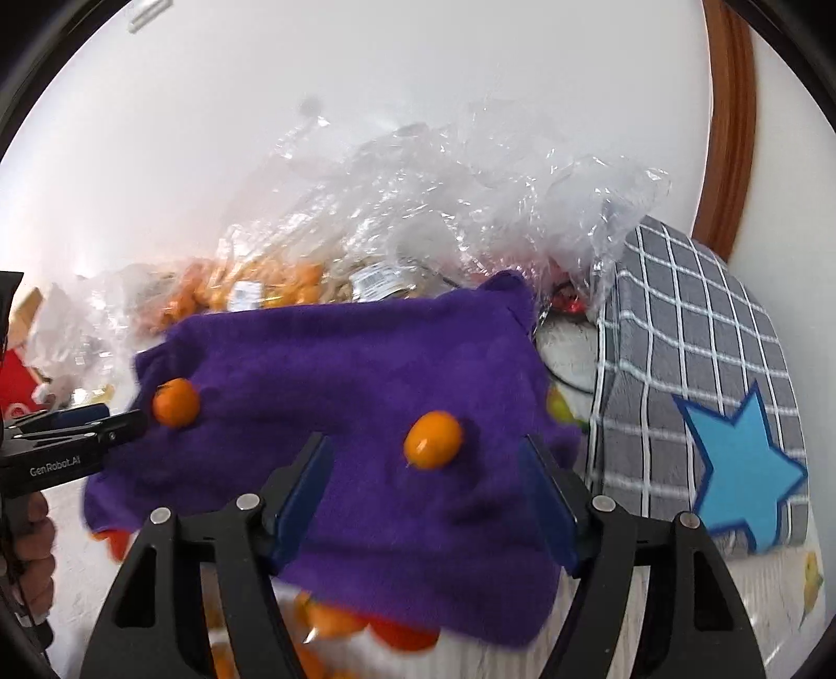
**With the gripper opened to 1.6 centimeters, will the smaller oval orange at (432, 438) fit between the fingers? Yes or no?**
no

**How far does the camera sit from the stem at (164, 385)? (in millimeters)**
Measured from the camera, the stem at (164, 385) is 216 millimeters away.

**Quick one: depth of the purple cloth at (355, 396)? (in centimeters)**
Looking through the camera, the purple cloth at (355, 396) is about 23.9 centimeters away.

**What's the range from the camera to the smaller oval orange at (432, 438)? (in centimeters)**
The z-distance from the camera to the smaller oval orange at (432, 438) is 18.2 centimeters.

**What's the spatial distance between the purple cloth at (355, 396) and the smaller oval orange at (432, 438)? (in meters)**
Going straight from the purple cloth at (355, 396) to the smaller oval orange at (432, 438) covers 0.082 meters.

